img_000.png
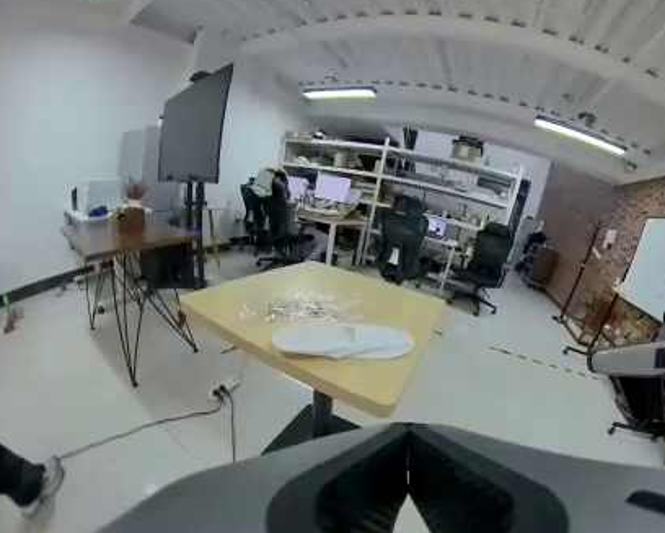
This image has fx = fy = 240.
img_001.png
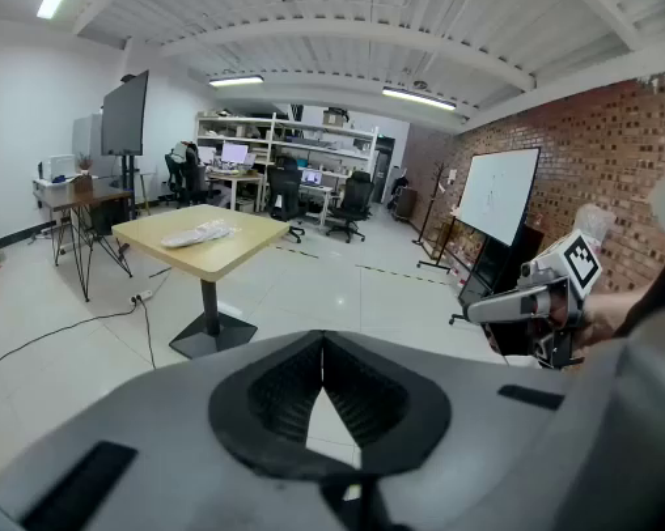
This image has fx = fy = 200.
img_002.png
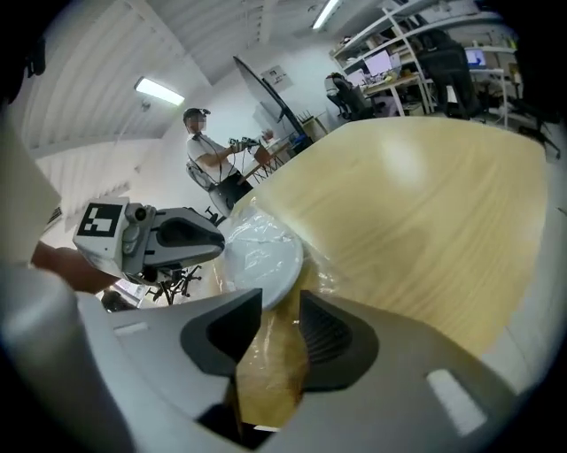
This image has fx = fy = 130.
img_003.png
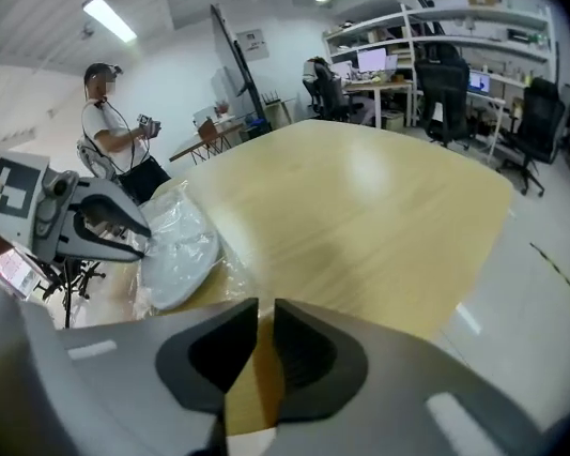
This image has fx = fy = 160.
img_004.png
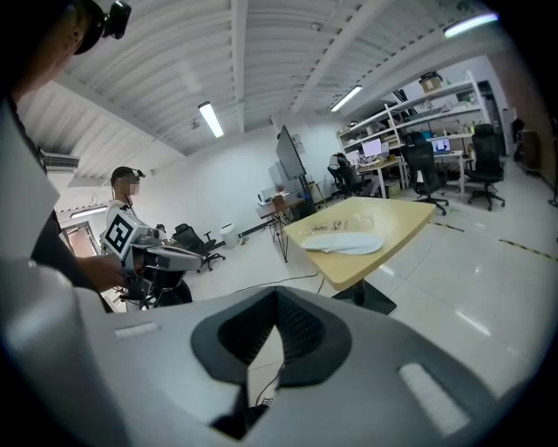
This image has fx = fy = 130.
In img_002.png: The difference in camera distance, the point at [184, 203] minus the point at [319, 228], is 2.89 m.
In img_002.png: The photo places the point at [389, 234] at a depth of 0.10 m.
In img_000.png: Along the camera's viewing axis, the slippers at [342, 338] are 0.49 m out.
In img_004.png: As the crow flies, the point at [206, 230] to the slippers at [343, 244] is 3.67 m.
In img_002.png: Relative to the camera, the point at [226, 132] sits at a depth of 2.49 m.
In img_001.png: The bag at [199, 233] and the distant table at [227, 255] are 0.17 m apart.
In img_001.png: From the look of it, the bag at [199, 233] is 0.62 m from the camera.
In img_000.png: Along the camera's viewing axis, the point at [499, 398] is 1.22 m out.
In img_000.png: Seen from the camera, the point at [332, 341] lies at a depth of 0.47 m.
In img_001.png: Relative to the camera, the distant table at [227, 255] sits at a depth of 0.59 m.
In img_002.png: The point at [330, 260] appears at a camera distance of 0.12 m.
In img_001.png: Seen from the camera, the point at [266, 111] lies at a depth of 4.14 m.
